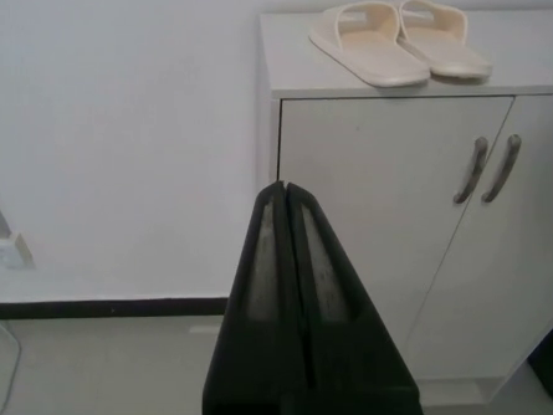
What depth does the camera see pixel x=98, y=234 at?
92.9 cm.

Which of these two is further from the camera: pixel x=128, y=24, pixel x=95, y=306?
Pixel x=95, y=306.

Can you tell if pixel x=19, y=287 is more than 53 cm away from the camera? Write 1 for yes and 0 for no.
1

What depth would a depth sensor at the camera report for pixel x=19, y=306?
104.0 cm.

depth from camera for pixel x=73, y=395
95.4 cm.

